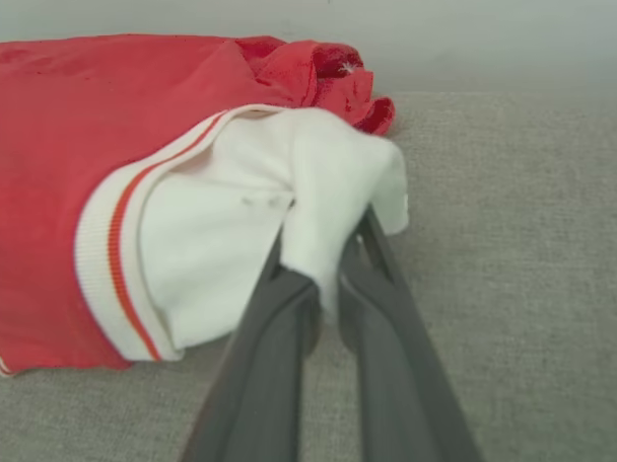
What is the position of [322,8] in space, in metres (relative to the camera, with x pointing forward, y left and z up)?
(0.357, -0.010, 0.166)

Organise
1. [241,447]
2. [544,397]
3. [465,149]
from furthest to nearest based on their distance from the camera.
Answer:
[465,149], [544,397], [241,447]

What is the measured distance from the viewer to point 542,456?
14.8 cm

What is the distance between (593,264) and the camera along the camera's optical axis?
0.589ft

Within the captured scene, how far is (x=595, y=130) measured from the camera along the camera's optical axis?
0.732ft

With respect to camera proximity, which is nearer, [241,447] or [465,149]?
[241,447]

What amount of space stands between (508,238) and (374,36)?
232mm

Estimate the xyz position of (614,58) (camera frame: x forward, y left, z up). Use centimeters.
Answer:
(34.1, -22.3, 12.5)

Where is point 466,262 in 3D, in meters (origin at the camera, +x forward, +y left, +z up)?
(0.188, -0.060, -0.012)

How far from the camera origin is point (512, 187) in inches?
8.16

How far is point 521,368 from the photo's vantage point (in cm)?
16.3

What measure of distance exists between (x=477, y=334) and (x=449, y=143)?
0.321ft

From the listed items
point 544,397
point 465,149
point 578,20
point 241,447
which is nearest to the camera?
point 241,447

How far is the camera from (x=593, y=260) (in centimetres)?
18.1

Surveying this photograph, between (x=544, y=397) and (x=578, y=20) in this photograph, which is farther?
(x=578, y=20)

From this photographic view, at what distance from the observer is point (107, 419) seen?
0.575ft

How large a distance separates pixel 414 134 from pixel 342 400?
0.132 meters

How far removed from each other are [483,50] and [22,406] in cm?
35.1

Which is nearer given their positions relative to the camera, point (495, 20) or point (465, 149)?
point (465, 149)

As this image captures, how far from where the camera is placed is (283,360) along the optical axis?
0.230 feet

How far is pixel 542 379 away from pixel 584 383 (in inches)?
0.49

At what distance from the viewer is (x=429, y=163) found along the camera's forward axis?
0.732 ft

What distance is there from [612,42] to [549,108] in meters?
0.151
